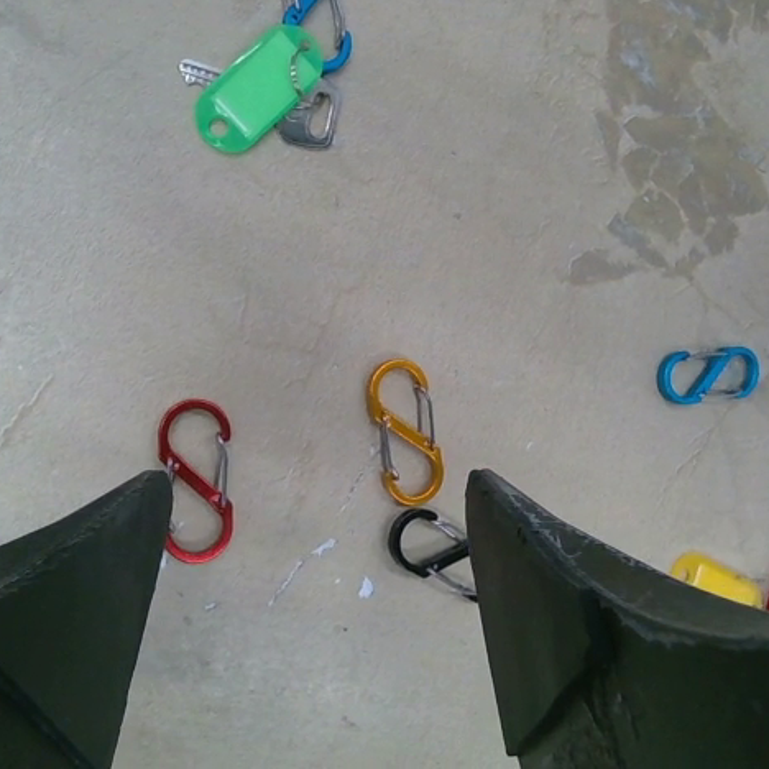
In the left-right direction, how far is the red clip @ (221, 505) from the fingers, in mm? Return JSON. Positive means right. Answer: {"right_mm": -33}
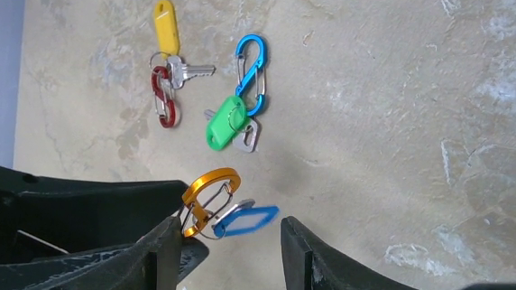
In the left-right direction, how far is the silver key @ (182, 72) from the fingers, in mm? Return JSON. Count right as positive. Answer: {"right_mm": -38}
